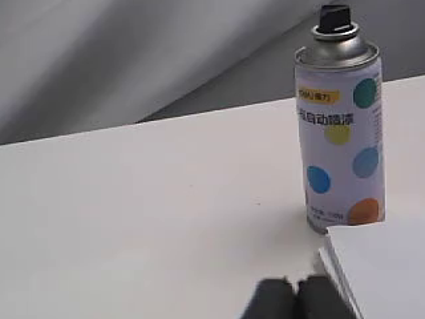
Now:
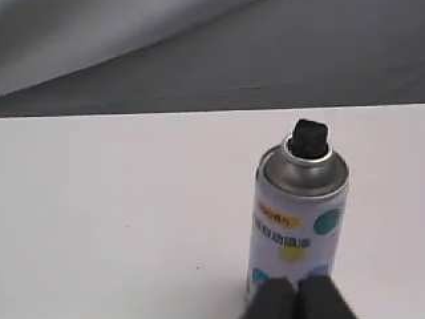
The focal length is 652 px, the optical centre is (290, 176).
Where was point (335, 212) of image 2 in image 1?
[371, 81]
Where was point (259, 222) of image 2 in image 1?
[304, 113]
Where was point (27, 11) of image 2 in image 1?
[85, 67]
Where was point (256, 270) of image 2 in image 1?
[310, 169]
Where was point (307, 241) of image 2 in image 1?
[350, 116]
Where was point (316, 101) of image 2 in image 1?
hidden
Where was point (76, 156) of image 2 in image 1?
[138, 147]
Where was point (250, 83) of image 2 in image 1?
hidden
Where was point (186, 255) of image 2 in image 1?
[247, 198]
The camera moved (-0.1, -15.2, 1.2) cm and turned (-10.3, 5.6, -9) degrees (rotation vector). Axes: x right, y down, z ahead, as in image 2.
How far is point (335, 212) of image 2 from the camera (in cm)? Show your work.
Same point in image 1: (371, 81)
Lens distortion: small
Corrected for the turn = (371, 81) rotated by (10.3, -5.6, 9) degrees = (333, -32)
Parallax in y = -32 − 212 = -244 px
Pixels from centre = -32 − 176 = -208 px
Depth = (focal length × move down − pixels from centre × move ahead) / parallax = (652 × (-15.2) − (-208) × 1.2) / (-244) = (-9910.4 − (-249.6)) / (-244) = -9660.8 / (-244) = 39.6 cm
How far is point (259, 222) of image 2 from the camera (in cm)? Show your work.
Same point in image 1: (304, 113)
Lens distortion: small
Corrected for the turn = (304, 113) rotated by (10.3, -5.6, 9) degrees = (259, -11)
Parallax in y = -11 − 222 = -233 px
Pixels from centre = -11 − 176 = -187 px
Depth = (focal length × move down − pixels from centre × move ahead) / parallax = (652 × (-15.2) − (-187) × 1.2) / (-233) = (-9910.4 − (-224.4)) / (-233) = -9686 / (-233) = 41.6 cm
